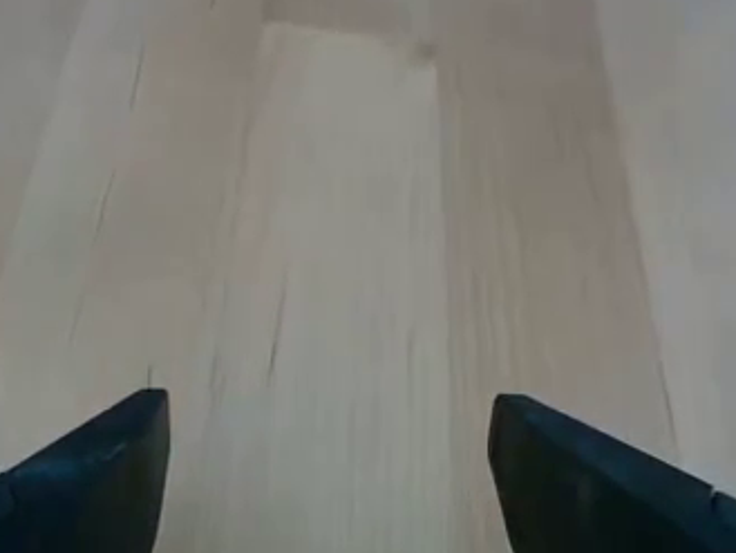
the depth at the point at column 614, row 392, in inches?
6.0
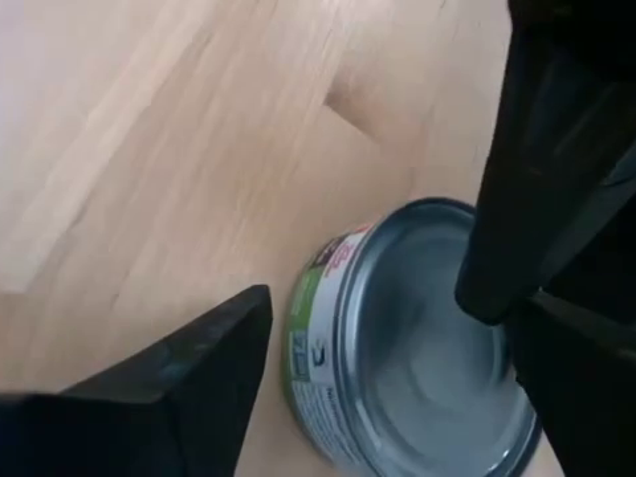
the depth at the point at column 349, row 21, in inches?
7.1
